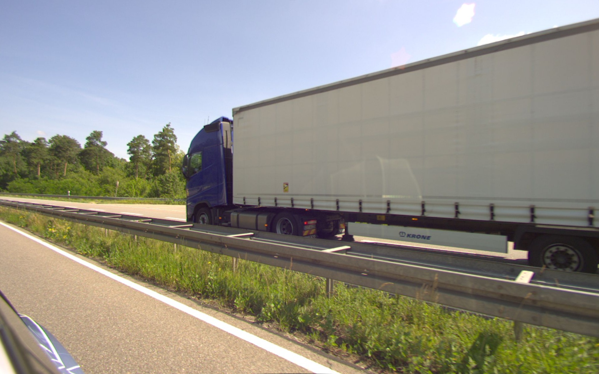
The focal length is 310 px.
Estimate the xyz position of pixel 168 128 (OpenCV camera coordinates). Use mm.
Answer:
(-31200, -13789, 77091)

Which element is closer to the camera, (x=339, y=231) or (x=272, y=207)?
(x=339, y=231)

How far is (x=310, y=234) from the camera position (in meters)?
7.86

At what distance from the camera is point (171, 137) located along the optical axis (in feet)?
249

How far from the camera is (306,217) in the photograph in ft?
29.2

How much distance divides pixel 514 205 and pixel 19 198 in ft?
242

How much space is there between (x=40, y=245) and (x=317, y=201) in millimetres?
8674

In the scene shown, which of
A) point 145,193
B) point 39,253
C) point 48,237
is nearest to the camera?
point 39,253

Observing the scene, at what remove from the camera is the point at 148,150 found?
7883cm

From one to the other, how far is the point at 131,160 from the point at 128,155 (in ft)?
9.31

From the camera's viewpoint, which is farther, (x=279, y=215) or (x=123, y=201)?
(x=123, y=201)

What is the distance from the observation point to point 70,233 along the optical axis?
9.63m

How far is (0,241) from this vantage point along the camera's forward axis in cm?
1032

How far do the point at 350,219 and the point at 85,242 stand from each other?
774cm

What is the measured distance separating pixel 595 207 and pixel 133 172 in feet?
289

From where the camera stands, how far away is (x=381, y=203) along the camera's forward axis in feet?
22.1

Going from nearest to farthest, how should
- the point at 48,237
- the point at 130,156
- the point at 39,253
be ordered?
the point at 39,253
the point at 48,237
the point at 130,156

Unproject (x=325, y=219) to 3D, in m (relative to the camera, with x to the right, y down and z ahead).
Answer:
(0.91, 0.98, 9.34)

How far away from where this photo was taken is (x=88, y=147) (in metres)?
79.8

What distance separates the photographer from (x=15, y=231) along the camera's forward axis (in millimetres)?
13217

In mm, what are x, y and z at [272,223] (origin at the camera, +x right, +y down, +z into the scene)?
(-616, 1023, 8679)

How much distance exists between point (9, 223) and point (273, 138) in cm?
1390

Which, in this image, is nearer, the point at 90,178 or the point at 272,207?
the point at 272,207
